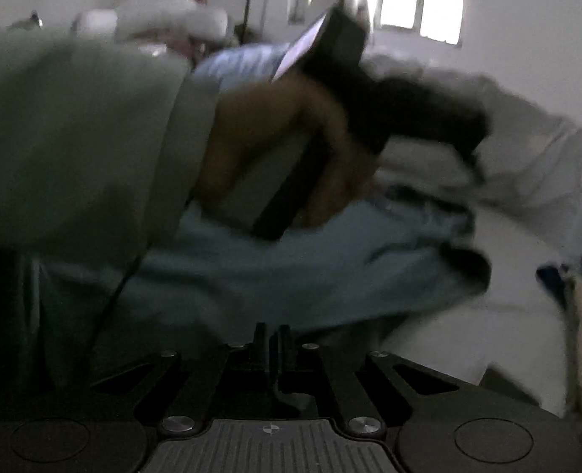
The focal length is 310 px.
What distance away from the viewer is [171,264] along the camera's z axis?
0.959 ft

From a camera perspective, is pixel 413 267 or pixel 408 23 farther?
pixel 408 23

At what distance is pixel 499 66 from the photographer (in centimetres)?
92.4

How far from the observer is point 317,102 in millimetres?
162

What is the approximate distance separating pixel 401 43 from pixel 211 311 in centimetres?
138.7

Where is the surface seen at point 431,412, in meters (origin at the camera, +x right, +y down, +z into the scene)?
(0.031, 0.037, 0.056)

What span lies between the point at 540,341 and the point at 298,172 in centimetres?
35.7

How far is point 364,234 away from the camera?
1.321 feet

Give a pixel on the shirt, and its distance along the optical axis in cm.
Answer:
[276,268], 31.8 cm

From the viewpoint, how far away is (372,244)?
0.388 m

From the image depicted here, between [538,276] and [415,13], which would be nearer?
[538,276]

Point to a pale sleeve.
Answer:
(65,142)

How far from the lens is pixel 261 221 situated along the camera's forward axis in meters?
0.171

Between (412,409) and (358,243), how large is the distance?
0.332 meters

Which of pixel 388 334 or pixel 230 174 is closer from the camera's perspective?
pixel 230 174

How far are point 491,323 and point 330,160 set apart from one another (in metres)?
0.279

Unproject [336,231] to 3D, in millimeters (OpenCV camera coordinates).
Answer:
(58, -6, 401)

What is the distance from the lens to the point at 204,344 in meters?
0.225

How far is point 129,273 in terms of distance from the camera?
10.86 inches
